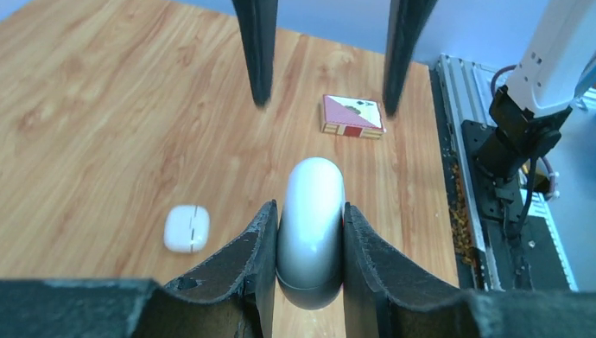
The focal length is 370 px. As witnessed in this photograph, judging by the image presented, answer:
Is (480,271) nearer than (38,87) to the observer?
Yes

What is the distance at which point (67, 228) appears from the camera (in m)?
0.398

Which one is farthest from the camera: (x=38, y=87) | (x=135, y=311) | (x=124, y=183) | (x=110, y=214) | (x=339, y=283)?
(x=38, y=87)

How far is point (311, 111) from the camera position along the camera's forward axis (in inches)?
23.02

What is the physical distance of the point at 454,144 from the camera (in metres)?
0.614

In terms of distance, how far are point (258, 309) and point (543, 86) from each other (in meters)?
0.451

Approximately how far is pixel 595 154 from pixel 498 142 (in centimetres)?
28.3

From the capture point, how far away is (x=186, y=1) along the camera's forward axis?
77.6 centimetres

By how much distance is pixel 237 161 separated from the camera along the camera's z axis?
1.626 feet

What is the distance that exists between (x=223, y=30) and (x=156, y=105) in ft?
0.748

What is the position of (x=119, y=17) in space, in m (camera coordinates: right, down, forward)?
(-0.307, -0.261, 0.652)

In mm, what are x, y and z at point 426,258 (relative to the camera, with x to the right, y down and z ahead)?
(157, 108, 448)

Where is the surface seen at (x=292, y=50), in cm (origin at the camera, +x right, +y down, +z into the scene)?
(-1.0, -21.7, 68.3)

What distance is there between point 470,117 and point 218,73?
1.452 feet

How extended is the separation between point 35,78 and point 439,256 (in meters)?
0.588

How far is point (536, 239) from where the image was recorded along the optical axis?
1.606ft

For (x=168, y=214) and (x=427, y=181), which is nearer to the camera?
(x=168, y=214)

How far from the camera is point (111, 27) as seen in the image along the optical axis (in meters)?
0.631

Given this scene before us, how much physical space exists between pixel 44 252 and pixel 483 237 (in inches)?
20.00

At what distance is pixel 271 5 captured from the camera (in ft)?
0.549

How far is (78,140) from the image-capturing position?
0.472 meters

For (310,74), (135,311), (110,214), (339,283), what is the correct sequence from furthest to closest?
(310,74) > (110,214) > (339,283) > (135,311)

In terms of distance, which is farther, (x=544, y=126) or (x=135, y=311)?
(x=544, y=126)
